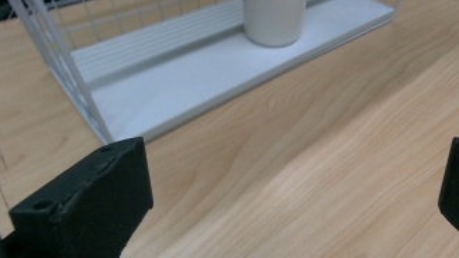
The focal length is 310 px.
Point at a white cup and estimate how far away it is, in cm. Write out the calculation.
Pixel: (273, 14)
Edges: (244, 17), (303, 17)
Size in pixels = 303 - 244 = 59 px
Physical size: about 6.2 cm
Depth = focal length * physical size / size in pixels = 310 * 6.2 / 59 = 32.6 cm
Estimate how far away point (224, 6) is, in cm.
39.0
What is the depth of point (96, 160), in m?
0.076
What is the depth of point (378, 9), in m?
0.417
